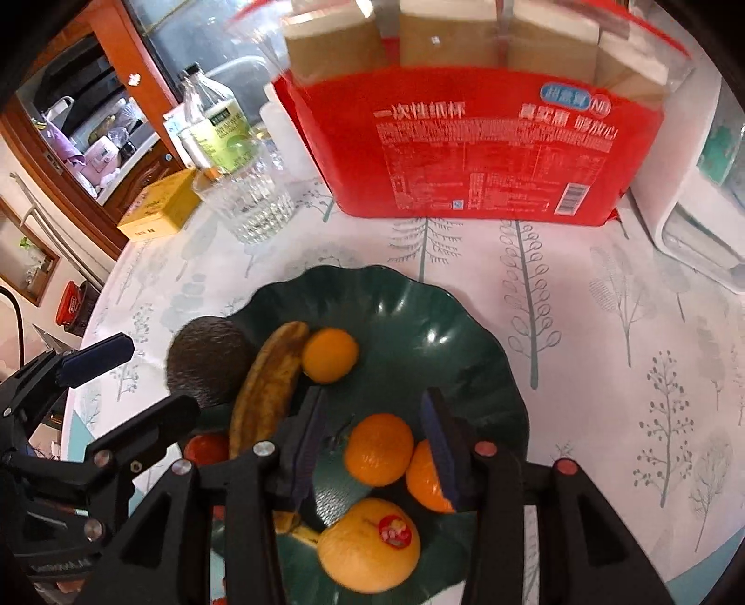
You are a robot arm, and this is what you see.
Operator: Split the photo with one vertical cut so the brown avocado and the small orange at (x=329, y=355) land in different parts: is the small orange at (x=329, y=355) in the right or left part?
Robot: right
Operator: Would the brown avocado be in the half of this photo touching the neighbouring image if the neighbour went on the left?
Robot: yes
